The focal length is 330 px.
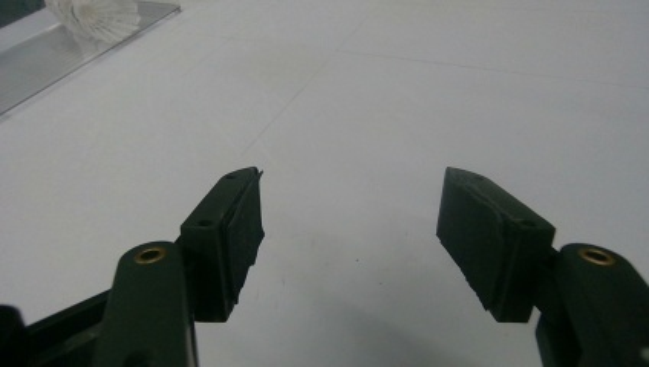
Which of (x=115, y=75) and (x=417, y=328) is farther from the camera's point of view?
(x=115, y=75)

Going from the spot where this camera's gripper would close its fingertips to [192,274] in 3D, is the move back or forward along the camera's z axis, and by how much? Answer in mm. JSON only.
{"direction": "back", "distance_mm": 40}

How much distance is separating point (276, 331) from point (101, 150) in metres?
0.193

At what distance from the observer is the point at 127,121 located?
10.22 inches

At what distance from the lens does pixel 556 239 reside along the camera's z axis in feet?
0.487

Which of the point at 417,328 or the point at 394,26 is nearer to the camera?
the point at 417,328

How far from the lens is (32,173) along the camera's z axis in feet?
0.764

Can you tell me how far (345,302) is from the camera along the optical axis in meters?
0.143

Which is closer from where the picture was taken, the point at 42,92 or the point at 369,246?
the point at 369,246

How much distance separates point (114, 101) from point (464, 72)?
285mm

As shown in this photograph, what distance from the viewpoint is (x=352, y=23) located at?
12.43 inches

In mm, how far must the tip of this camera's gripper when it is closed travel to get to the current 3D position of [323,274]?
52

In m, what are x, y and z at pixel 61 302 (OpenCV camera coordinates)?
(-0.128, 0.058, 0.162)

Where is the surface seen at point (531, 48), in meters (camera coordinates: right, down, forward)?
(0.158, -0.103, 0.249)

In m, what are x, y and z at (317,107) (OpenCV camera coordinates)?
(-0.004, -0.054, 0.235)

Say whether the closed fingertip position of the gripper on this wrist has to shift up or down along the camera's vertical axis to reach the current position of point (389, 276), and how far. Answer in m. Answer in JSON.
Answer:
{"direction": "down", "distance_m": 0.032}

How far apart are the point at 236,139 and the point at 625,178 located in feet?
0.722

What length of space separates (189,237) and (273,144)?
150 millimetres

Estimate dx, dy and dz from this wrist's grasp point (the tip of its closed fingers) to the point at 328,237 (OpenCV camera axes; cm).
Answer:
(-0.6, 1.8, 5.2)

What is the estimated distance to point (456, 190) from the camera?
0.307ft

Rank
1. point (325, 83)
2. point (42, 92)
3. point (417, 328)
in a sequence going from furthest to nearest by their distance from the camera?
point (42, 92) > point (325, 83) > point (417, 328)

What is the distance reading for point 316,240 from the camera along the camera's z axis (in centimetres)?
16.4

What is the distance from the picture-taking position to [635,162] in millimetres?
170

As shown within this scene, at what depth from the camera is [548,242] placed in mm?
71

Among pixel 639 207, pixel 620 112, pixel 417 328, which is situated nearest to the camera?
pixel 417 328

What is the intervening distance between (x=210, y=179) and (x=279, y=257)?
0.074m

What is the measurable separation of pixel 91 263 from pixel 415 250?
0.167 meters
